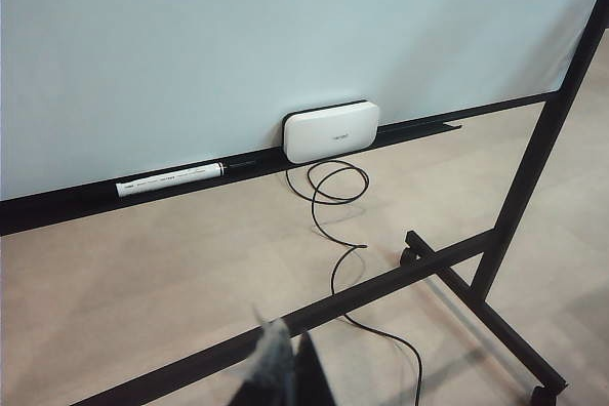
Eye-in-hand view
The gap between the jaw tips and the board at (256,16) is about 16.5 in.
